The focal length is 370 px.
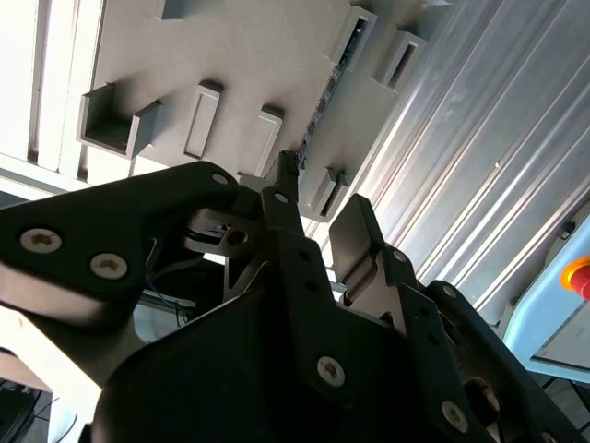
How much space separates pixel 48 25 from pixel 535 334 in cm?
47.3

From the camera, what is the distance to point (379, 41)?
0.248 meters

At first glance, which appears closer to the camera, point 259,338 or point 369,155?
point 259,338

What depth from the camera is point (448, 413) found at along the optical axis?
0.070 m

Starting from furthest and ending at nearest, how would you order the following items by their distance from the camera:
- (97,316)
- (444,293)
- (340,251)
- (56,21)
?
(56,21) → (340,251) → (444,293) → (97,316)

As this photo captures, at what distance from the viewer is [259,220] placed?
0.112 m

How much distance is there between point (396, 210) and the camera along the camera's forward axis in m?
0.320

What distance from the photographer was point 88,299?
2.46 inches

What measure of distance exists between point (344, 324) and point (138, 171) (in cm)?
27.2

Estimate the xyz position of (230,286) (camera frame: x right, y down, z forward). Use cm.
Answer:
(-1.9, 2.0, 10.9)

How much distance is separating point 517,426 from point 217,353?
7.2 centimetres

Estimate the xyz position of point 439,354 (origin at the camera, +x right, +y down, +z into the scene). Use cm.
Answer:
(3.4, 3.2, 8.4)

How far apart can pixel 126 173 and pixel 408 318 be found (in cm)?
28.0

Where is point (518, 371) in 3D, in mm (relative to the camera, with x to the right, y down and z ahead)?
(60, 41, 97)

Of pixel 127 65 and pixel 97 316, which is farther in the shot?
pixel 127 65

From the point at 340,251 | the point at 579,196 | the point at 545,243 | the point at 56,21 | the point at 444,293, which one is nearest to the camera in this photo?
the point at 444,293

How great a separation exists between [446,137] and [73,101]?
0.289m

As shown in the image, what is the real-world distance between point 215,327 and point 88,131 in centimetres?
22.9

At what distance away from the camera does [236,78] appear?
0.259 meters

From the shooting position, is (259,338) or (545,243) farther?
(545,243)

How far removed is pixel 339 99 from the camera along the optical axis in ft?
0.875

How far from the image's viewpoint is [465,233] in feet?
1.090

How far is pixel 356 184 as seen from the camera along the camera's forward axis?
1.006ft
